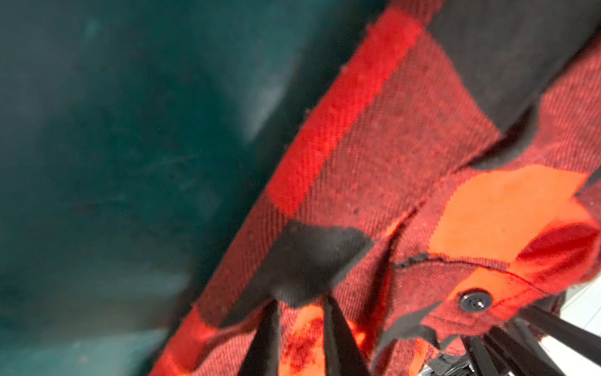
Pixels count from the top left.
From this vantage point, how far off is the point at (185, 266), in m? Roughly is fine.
0.07 m

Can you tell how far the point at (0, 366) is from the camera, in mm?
66 mm

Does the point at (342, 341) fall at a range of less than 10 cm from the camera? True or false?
true

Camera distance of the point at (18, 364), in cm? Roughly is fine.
7 cm

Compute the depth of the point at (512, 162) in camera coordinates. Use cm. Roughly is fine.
7 cm

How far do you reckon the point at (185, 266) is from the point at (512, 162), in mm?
89 mm

